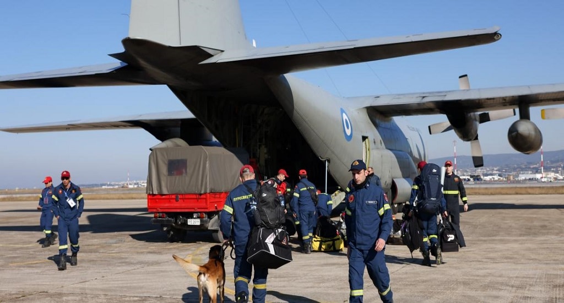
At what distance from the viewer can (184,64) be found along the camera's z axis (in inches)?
444

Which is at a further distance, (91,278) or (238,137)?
(238,137)

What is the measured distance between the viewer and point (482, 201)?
95.3ft

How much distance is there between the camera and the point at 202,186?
13.1 m

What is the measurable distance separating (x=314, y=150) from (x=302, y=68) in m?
4.00

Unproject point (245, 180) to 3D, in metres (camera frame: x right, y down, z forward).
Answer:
(-0.44, 0.34, 6.49)

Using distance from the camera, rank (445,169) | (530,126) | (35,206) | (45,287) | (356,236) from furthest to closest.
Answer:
1. (35,206)
2. (530,126)
3. (445,169)
4. (45,287)
5. (356,236)

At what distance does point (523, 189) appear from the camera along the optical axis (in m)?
45.0

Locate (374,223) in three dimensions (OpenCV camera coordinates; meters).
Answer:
(1.04, 0.81, 6.14)

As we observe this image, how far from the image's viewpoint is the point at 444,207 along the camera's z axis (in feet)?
33.1

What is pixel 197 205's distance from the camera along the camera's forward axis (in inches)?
516

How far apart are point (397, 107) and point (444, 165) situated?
7.72m

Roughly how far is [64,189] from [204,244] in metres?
4.25

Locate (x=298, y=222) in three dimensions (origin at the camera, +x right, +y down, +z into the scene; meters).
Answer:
(0.38, 1.58, 12.19)

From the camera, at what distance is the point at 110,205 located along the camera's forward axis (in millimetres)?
32938

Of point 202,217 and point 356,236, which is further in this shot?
point 202,217

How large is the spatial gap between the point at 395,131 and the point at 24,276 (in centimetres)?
1563

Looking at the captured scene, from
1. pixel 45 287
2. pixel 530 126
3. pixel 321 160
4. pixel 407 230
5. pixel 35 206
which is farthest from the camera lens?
pixel 35 206

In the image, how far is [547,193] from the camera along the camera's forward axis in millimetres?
39812

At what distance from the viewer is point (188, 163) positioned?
13477 mm

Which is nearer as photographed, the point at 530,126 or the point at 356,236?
the point at 356,236

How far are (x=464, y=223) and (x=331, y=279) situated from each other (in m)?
10.0

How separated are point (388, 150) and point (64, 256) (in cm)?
1271
